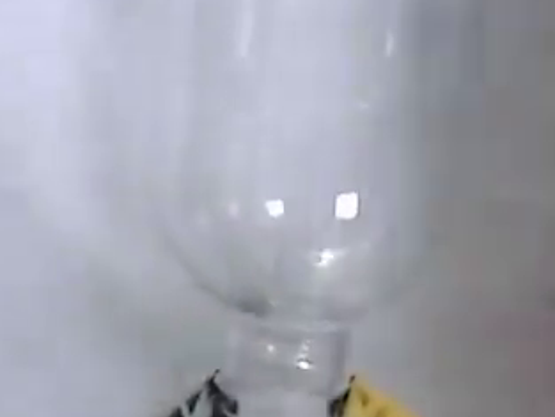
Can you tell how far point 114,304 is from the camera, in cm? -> 14.4 cm, roughly.
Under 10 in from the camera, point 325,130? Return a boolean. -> True
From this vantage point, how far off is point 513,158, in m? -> Approximately 0.144 m.
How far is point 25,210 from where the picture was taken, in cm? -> It's roughly 14.5 cm from the lens.
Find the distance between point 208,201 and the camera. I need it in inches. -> Roughly 5.7 in.
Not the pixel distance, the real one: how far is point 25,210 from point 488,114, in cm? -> approx 8.4 cm
